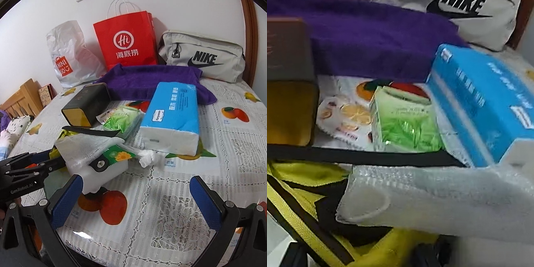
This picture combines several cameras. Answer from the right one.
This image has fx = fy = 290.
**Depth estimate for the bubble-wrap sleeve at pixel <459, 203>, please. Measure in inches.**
4.5 inches

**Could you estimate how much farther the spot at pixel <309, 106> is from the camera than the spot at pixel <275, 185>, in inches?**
2.6 inches

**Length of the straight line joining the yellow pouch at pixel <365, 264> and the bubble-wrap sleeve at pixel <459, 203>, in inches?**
1.8 inches

